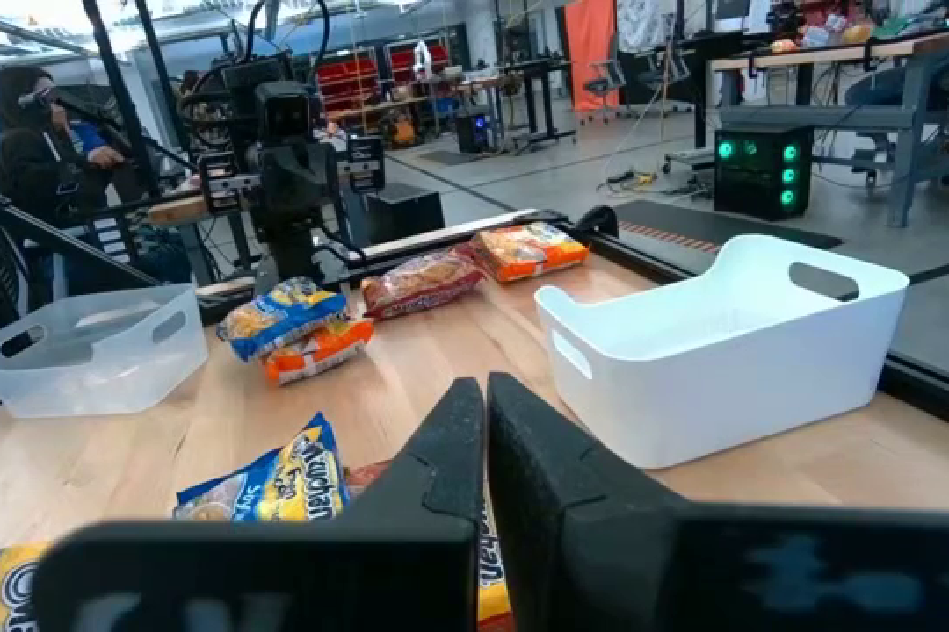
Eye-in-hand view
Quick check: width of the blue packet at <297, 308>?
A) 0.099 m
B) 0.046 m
A
